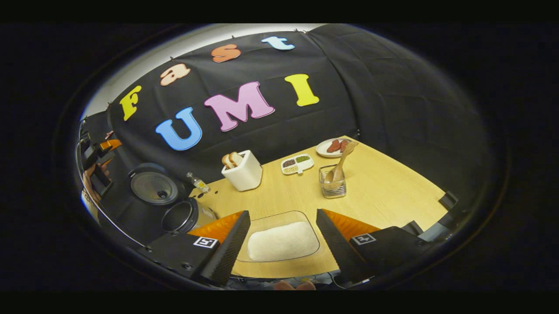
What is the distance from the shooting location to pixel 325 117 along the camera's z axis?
0.79 meters

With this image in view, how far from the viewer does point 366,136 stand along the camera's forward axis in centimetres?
83.9

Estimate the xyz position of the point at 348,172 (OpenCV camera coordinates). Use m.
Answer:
(0.269, 0.020, 0.466)

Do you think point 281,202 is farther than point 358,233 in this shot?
Yes

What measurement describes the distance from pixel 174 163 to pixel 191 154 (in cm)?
17.7

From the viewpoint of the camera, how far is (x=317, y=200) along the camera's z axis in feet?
1.34

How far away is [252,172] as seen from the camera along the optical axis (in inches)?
23.17

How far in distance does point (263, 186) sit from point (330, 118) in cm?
67.3

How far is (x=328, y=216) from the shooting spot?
0.404ft

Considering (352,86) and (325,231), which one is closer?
(325,231)

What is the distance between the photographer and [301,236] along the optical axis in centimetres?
29.7

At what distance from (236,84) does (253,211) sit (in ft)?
2.46

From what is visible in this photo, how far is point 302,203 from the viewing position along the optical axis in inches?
16.74

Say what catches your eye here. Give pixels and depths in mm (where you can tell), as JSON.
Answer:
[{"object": "wooden spoon", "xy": [343, 158], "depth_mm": 356}, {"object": "small sectioned dish", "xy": [297, 163], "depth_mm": 649}, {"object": "wooden table", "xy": [393, 192]}, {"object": "clear chopstick holder", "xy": [334, 186]}, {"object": "small bottle", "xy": [198, 182], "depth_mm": 674}]

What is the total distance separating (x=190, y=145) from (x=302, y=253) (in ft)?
2.92

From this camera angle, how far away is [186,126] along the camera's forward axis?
0.63 m

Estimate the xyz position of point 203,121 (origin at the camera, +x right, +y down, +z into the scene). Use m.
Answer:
(-0.466, -0.319, 0.652)

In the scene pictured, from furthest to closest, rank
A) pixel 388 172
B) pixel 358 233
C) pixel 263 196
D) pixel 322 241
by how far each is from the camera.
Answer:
pixel 263 196 > pixel 388 172 > pixel 322 241 > pixel 358 233
